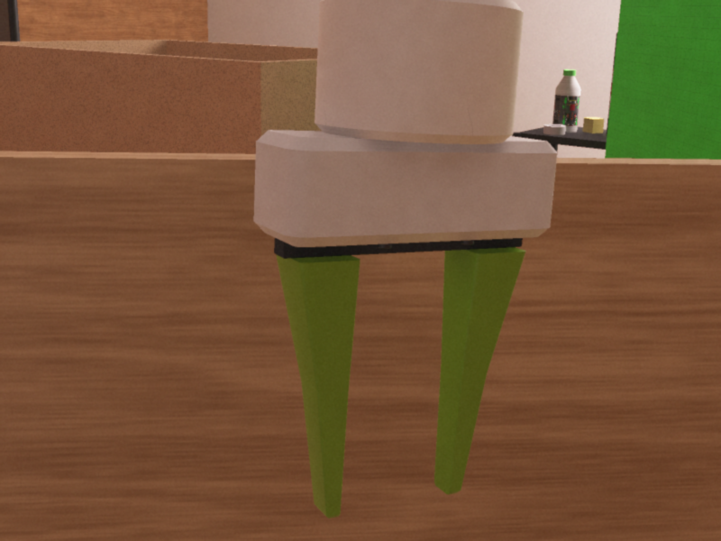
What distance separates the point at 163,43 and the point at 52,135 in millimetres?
321

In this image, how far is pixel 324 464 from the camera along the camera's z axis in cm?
32.6

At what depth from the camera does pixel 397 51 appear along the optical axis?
0.930 ft

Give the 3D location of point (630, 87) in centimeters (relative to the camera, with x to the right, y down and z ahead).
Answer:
(45.3, -30.8, 153.0)

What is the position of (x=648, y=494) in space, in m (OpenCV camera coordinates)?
(0.179, 0.139, 0.566)

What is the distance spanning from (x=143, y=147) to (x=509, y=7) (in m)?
0.609

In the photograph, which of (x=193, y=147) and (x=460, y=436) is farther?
(x=193, y=147)

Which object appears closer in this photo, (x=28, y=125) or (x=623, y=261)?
(x=623, y=261)

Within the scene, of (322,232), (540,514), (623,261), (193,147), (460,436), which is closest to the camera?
(322,232)

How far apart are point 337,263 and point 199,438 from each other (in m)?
0.255

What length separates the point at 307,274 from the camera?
0.989 ft

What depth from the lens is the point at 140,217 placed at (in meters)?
0.486

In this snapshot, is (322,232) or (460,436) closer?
(322,232)

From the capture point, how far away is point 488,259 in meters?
0.335

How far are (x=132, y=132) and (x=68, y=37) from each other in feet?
13.456

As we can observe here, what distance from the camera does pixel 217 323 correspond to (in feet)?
1.662

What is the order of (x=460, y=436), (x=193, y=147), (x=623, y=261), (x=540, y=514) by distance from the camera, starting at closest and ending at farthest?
(x=460, y=436), (x=623, y=261), (x=540, y=514), (x=193, y=147)

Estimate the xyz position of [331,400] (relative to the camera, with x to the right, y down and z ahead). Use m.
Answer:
(-0.010, 0.046, 0.321)

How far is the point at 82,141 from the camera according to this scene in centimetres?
89.1

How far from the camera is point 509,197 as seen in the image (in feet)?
1.064

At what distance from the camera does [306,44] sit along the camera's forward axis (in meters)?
5.013

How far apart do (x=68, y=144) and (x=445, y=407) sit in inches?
25.97

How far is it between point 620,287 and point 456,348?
21.2cm
